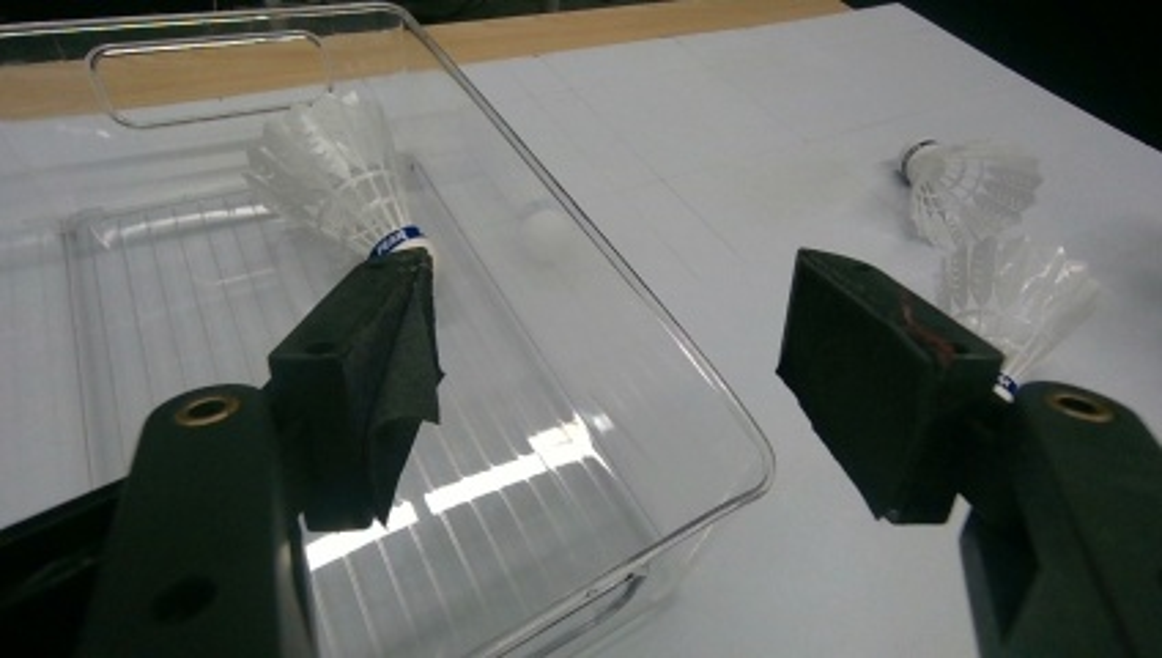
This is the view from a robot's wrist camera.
* **breadth of the white feathered shuttlecock at pixel (324, 163):** 5.4 cm
* **far object the white feathered shuttlecock at pixel (324, 163) vs the white plastic shuttlecock at pixel (974, 182):** The white plastic shuttlecock
